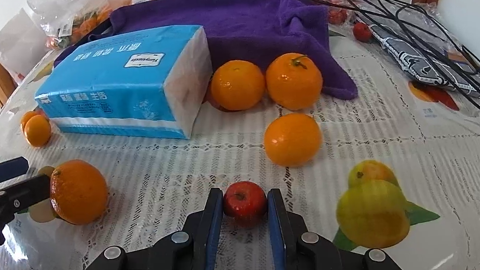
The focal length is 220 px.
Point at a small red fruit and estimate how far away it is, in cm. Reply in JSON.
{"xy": [245, 200], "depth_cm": 10.7}
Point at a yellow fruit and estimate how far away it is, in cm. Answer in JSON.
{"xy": [372, 218], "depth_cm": 11.2}
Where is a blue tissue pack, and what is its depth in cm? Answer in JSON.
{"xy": [143, 82], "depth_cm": 11.9}
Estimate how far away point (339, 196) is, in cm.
12.5
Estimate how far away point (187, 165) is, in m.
0.146
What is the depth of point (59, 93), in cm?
12.9
